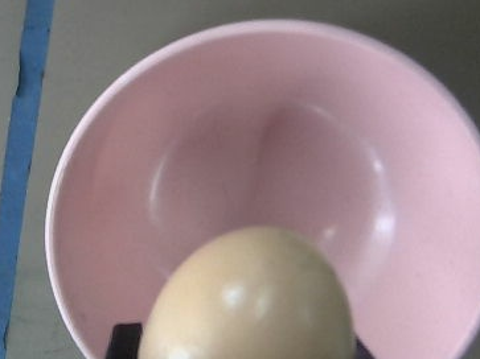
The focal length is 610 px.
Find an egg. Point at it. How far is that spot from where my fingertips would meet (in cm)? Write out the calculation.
Where the fingertips would meet: at (230, 358), depth ≈ 16.0 cm
Egg: at (249, 341), depth ≈ 11.4 cm
Forward = object depth - fingertip depth = 11.4 - 16.0 = -4.6 cm
Right of the fingertips ≈ 0.0 cm
Down from the fingertips ≈ -2.0 cm
Distance = √(forward² + right² + down²) = √((-4.6)² + 0.0² + (-2.0)²) = 5.0 cm
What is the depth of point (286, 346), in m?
0.11
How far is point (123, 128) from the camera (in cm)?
18.9
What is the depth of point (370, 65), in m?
0.17
